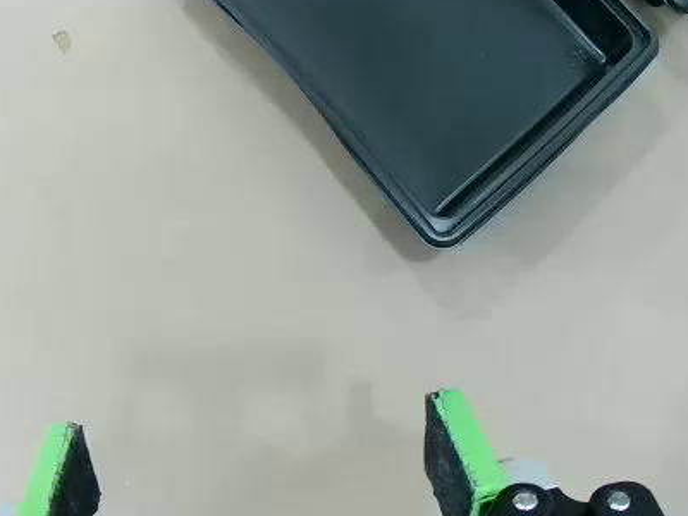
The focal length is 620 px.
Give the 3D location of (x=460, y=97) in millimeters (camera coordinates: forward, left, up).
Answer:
(257, -51, 68)

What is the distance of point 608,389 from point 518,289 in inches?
2.36

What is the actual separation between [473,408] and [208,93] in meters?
0.173

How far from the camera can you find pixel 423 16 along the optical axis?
0.858ft

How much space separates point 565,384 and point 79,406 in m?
0.204

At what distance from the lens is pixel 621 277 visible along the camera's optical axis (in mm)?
253

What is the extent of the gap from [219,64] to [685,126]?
0.219 m

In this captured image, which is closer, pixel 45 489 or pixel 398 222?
pixel 45 489

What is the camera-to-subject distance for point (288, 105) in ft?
0.846

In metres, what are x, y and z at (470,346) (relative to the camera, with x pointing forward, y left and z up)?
(0.249, -0.052, -0.036)

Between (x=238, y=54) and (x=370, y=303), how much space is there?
0.400ft

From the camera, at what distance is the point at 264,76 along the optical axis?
0.849 feet

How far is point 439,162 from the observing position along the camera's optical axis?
0.833 feet

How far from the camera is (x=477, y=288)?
0.251 m

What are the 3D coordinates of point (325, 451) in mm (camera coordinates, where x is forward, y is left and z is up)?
(242, 6, -78)

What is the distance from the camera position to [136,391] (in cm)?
24.3

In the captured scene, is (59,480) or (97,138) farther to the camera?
(97,138)

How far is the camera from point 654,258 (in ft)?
0.835

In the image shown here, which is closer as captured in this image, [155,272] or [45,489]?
[45,489]

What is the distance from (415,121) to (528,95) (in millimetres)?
53

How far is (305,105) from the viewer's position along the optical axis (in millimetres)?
258
